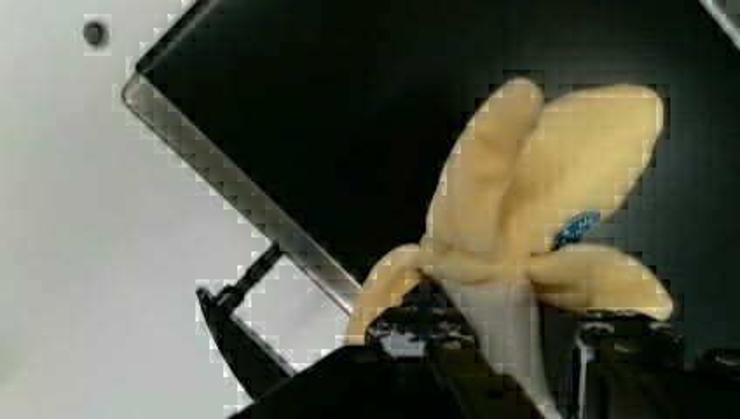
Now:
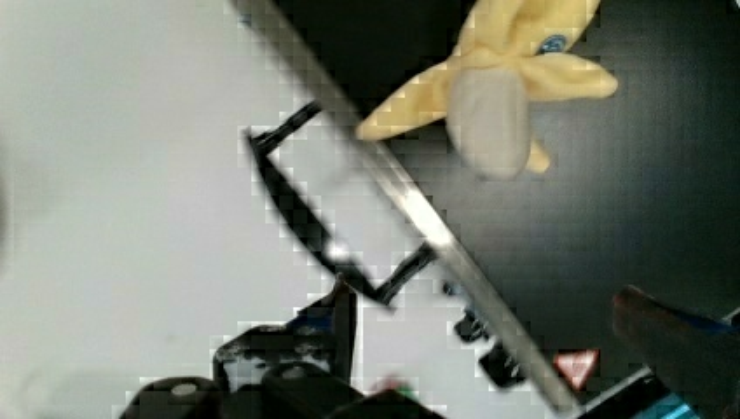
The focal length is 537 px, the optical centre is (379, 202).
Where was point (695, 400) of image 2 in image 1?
on the gripper
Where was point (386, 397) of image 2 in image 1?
on the gripper
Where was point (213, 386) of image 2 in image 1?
on the gripper
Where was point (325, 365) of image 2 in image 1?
on the gripper
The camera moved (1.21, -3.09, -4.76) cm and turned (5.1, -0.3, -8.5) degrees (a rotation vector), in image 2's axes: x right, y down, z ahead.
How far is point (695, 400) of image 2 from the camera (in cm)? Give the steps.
Match in image 1: it moves with the camera, so can't triangulate
Depth ≈ 12.7 cm
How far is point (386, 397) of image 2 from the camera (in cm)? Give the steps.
Match in image 1: it moves with the camera, so can't triangulate
Depth ≈ 8.6 cm
